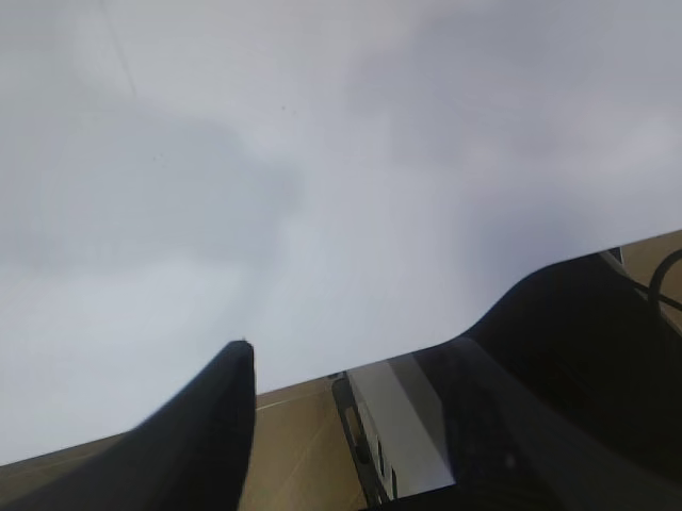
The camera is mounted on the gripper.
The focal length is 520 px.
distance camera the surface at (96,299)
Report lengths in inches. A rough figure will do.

About 9 in

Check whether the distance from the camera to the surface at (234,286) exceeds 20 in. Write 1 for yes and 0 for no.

0

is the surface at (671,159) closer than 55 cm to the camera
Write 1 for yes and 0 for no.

1

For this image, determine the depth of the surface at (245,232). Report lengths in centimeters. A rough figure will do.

About 24 cm

